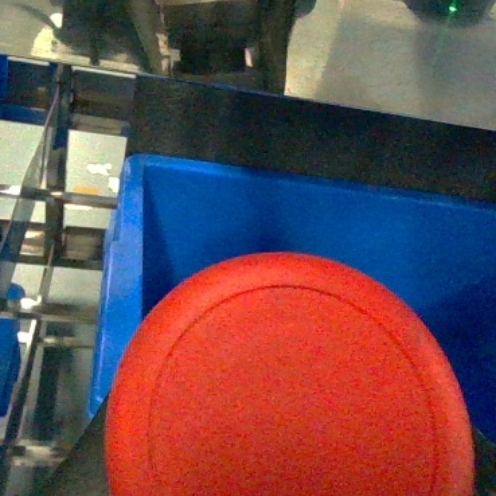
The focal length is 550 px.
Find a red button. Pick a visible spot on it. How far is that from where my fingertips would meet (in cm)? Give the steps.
Where the fingertips would meet: at (252, 319), depth: about 10.0 cm
Red button: at (288, 391), depth: about 6.4 cm
Forward = object depth - fingertip depth = 6.4 - 10.0 = -3.6 cm
Right of the fingertips: about 0.1 cm
Down from the fingertips: about 0.1 cm
Distance = sqrt(forward^2 + right^2 + down^2) = sqrt((-3.6)^2 + 0.1^2 + 0.1^2) = 3.6 cm
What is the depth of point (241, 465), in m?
0.061
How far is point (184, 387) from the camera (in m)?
0.064
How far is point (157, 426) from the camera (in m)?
0.062
